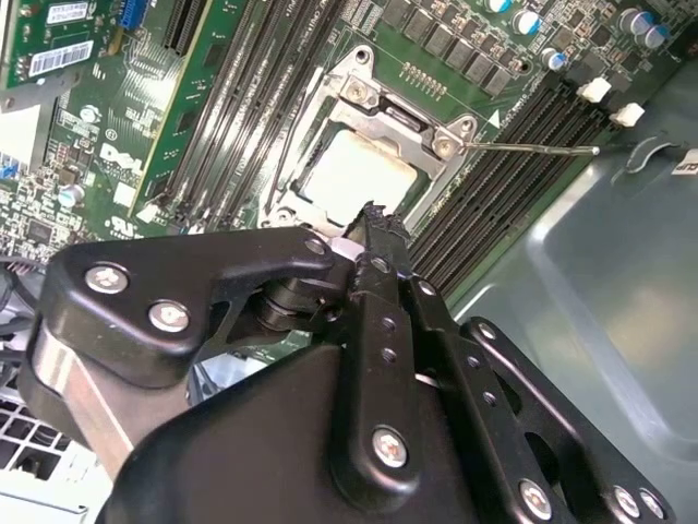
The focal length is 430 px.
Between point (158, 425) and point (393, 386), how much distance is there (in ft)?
0.12

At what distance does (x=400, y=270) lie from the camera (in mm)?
134

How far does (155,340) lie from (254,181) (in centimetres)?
15.5

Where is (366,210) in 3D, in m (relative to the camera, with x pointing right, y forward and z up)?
(0.007, 0.160, 0.018)

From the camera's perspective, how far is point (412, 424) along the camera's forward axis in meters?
0.07

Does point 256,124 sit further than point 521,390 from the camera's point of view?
Yes

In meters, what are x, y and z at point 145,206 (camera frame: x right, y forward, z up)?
(-0.090, 0.193, 0.024)

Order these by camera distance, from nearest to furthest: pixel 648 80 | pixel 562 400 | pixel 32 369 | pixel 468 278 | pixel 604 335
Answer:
pixel 32 369 < pixel 562 400 < pixel 604 335 < pixel 648 80 < pixel 468 278

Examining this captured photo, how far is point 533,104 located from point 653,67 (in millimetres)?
51

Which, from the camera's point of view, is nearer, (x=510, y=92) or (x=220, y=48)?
(x=220, y=48)

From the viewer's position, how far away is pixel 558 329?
184 millimetres

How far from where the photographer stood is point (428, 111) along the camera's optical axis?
0.629 ft

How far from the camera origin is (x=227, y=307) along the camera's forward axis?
0.09 m

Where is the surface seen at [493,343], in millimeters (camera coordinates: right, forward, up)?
(38, 113, -22)

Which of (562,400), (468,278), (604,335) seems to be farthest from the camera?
(468,278)

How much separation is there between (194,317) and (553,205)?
0.20m

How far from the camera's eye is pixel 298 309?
4.33 inches

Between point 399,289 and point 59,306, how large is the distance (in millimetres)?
90

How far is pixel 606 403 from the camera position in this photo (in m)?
0.15

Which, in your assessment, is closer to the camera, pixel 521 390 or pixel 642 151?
pixel 521 390

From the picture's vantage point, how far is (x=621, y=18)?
0.562 feet

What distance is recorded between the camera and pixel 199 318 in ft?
0.24

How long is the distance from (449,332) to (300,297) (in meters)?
0.04
